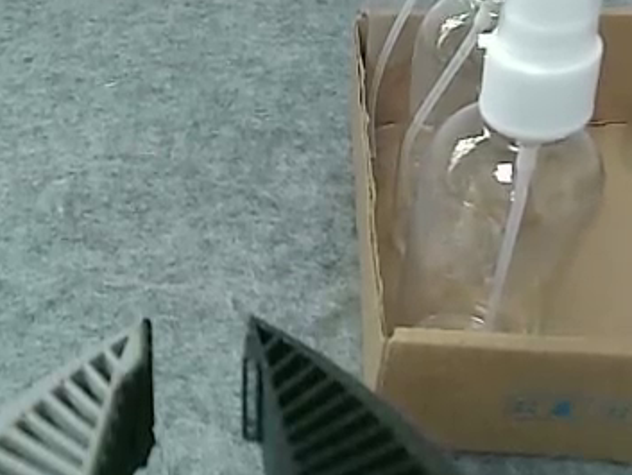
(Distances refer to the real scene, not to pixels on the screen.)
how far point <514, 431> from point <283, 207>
0.117 metres

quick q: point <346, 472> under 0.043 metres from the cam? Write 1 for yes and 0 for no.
0

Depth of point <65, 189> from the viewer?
0.304 metres

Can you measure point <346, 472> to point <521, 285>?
0.145 metres

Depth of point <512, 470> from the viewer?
0.241 metres

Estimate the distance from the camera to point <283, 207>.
0.306 metres

